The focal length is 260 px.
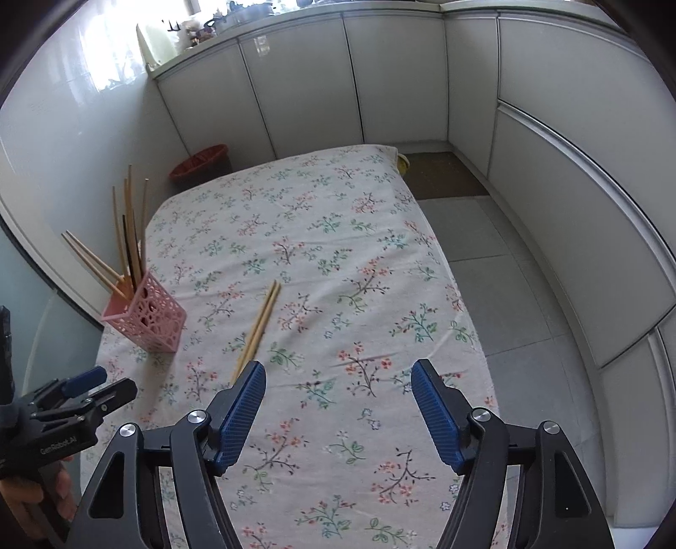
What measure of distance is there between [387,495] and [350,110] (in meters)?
1.177

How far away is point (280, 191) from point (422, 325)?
1.212 ft

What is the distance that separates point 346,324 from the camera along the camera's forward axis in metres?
0.284

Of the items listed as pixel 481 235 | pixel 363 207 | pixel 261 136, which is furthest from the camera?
pixel 261 136

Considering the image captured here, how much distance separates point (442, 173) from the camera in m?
0.970

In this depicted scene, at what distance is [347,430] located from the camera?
0.220 metres

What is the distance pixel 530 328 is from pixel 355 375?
56.1 cm

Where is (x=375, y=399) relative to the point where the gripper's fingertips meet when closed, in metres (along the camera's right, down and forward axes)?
(0.033, 0.061, 0.104)

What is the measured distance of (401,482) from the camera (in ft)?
0.596

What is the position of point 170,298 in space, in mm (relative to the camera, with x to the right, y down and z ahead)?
(-236, 2, 308)

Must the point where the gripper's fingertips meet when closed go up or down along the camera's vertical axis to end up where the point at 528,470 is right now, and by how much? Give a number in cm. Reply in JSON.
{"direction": "down", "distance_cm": 2.1}

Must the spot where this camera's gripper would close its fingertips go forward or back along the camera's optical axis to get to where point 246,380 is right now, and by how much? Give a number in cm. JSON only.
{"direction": "back", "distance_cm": 3.2}

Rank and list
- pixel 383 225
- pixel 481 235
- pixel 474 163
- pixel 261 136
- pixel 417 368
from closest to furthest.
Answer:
pixel 417 368 < pixel 383 225 < pixel 481 235 < pixel 474 163 < pixel 261 136

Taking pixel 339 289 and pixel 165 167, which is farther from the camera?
pixel 165 167

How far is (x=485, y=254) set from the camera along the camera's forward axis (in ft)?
2.291

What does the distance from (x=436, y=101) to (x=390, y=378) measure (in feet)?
3.780

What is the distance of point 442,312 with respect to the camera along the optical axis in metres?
0.271

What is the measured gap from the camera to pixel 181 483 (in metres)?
0.044

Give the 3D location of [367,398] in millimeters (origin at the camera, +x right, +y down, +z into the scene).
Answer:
(27, 97, 234)

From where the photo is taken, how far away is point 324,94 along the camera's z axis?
810 mm

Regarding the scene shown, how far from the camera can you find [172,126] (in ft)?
2.573

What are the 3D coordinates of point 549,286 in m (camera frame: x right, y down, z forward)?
(0.627, -0.030, 0.594)

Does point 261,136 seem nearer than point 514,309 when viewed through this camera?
No

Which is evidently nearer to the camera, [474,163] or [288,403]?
[288,403]

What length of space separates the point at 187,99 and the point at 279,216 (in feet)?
3.035

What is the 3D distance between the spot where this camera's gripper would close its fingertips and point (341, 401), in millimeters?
126

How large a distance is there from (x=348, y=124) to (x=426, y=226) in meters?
0.835
